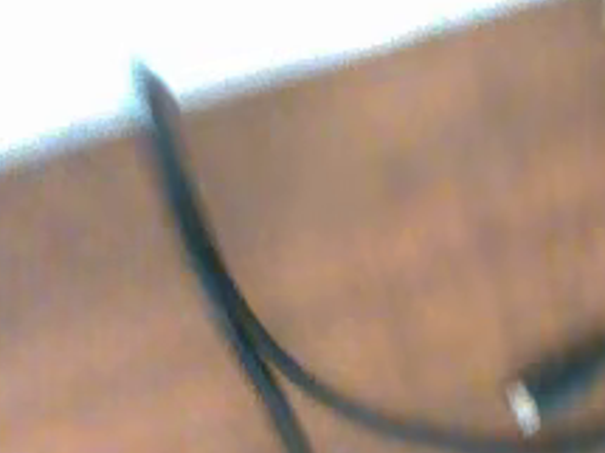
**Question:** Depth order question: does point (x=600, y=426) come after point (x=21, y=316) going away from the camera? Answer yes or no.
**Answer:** no

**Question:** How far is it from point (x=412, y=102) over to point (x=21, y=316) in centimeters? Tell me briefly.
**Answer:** Point (x=412, y=102) and point (x=21, y=316) are 15.9 centimeters apart.

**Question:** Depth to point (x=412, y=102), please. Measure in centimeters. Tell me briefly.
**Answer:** Seen from the camera, point (x=412, y=102) lies at a depth of 34.2 centimeters.

